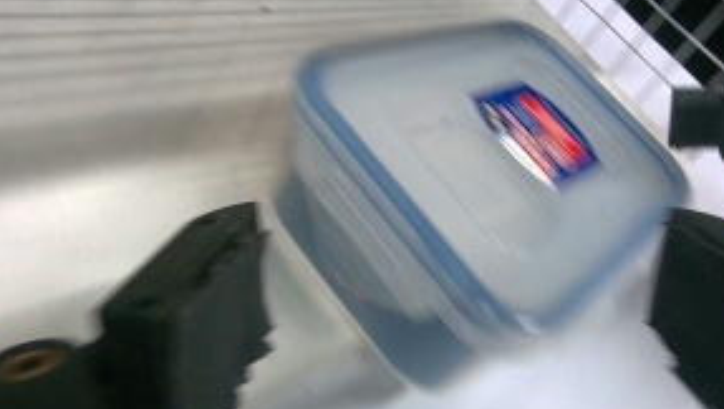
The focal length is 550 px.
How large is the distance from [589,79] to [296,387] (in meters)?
0.15

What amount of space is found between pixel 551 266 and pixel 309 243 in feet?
0.22

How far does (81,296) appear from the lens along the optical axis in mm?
136

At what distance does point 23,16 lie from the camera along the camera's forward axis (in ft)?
0.60

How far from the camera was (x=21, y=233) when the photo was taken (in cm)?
14.0

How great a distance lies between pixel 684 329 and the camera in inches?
3.29

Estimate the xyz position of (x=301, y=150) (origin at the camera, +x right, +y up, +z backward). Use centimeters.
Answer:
(-1.5, 1.4, -14.3)

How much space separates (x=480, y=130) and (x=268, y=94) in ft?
0.29

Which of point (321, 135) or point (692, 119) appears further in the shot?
point (692, 119)

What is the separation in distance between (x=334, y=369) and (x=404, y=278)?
4.8 cm

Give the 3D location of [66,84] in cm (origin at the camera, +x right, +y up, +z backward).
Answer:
(-8.8, 3.6, -17.3)

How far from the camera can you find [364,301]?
0.480 ft

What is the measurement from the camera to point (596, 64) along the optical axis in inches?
13.62

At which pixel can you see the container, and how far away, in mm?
[480,185], 137 mm

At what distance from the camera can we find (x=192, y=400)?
2.80 inches

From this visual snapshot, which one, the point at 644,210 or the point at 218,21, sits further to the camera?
the point at 218,21

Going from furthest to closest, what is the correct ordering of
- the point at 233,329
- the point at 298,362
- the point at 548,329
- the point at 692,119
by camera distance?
the point at 692,119
the point at 298,362
the point at 548,329
the point at 233,329

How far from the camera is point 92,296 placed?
0.14 m
